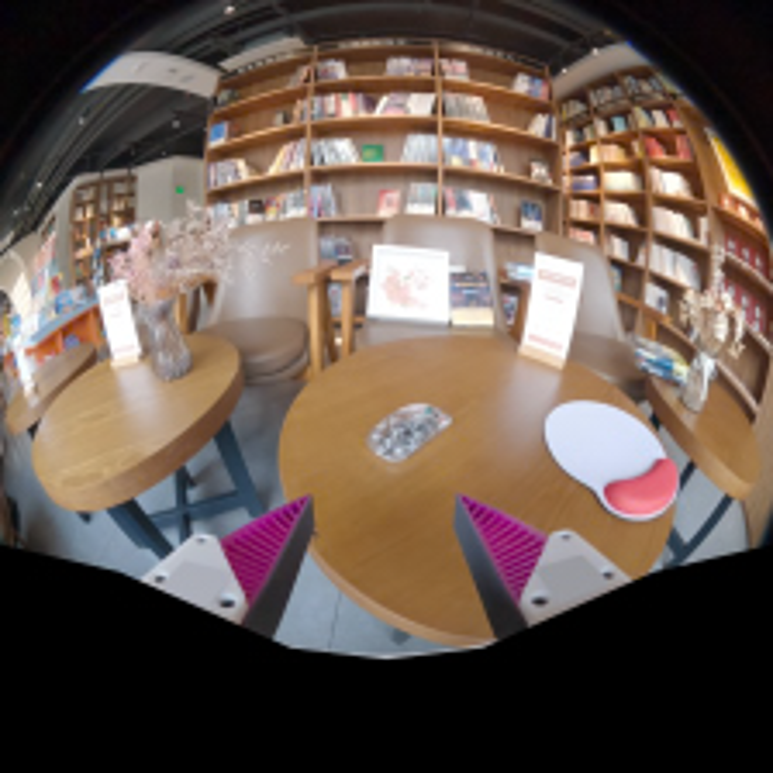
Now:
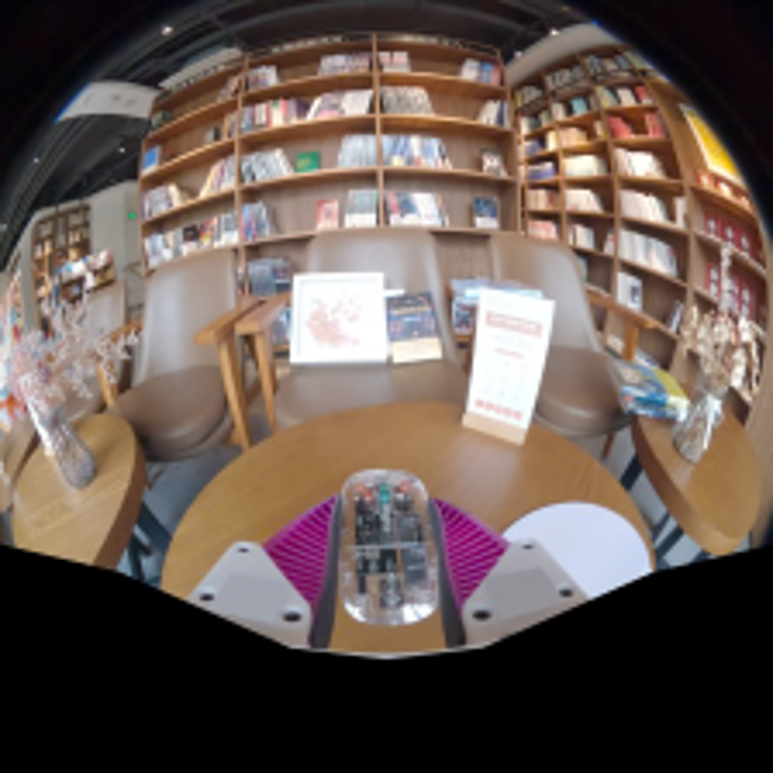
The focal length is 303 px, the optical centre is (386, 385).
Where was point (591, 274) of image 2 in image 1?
[624, 284]
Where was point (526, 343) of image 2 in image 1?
[565, 292]
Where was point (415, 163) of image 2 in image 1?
[472, 165]
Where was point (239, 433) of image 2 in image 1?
[314, 369]
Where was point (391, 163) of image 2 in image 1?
[450, 162]
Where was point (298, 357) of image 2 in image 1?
[374, 311]
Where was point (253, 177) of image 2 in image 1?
[322, 161]
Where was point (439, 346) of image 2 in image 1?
[492, 316]
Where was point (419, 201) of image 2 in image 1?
[473, 199]
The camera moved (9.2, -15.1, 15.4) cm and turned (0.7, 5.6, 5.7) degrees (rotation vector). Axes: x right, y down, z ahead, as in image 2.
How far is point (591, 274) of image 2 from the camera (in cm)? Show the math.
In image 1: (624, 284)
Lens distortion: too large to triangulate
Estimated depth: about 238.5 cm
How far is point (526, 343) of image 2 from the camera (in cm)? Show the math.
In image 1: (565, 292)
Lens distortion: too large to triangulate
Estimated depth: about 37.8 cm
